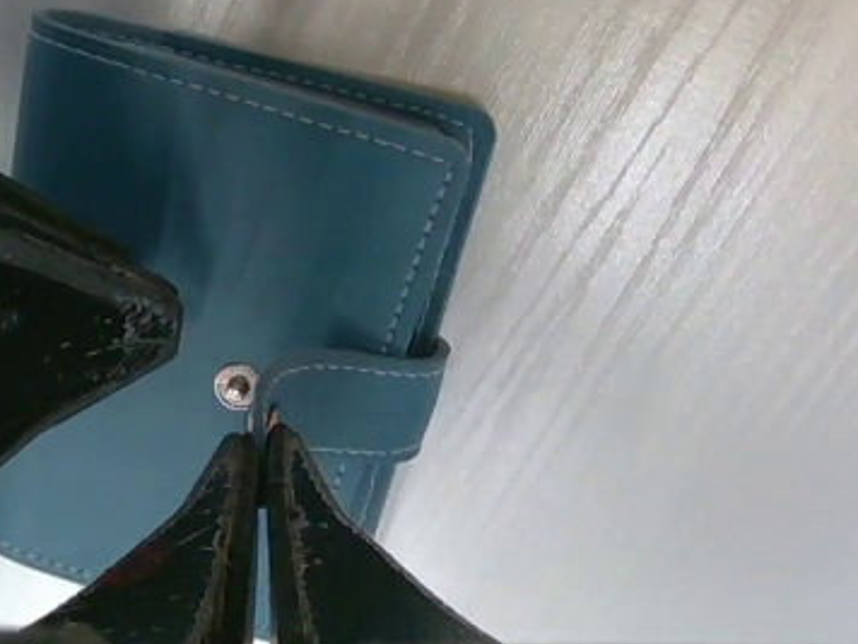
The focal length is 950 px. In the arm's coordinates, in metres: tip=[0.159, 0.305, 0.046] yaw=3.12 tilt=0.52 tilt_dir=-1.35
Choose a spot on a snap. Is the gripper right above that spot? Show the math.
Snap: at (237, 384)
Where the gripper would land: (277, 412)
Offset right in the image ≈ -0.008 m
Offset up in the image ≈ 0.002 m
Image right, in the arm's axes = (cos(yaw), sin(yaw)) = (cos(3.12), sin(3.12)) = (-1.000, 0.022)
Image up, in the arm's axes = (-sin(yaw), cos(yaw)) = (-0.022, -1.000)
Move = offset right × image right + offset up × image up = -0.008 × (-1.000, 0.022) + 0.002 × (-0.022, -1.000) = (0.008, -0.002) m
New position = tip + move = (0.159, 0.305) + (0.008, -0.002) = (0.167, 0.303) m
Length of the move = √(0.008² + (-0.002)²) = 0.008 m
Lined up (within 0.02 m)? 0.008 < 0.02, so yes
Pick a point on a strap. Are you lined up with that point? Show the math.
Strap: at (372, 408)
Where the gripper would land: (277, 412)
Offset right in the image ≈ 0.017 m
Offset up in the image ≈ -0.001 m
Image right, in the arm's axes = (cos(yaw), sin(yaw)) = (cos(3.12), sin(3.12)) = (-1.000, 0.022)
Image up, in the arm's axes = (-sin(yaw), cos(yaw)) = (-0.022, -1.000)
Move = offset right × image right + offset up × image up = 0.017 × (-1.000, 0.022) + (-0.001) × (-0.022, -1.000) = (-0.017, 0.001) m
New position = tip + move = (0.159, 0.305) + (-0.017, 0.001) = (0.142, 0.306) m
Length of the move = √((-0.017)² + 0.001²) = 0.017 m
Lined up (within 0.02 m)? 0.017 < 0.02, so yes
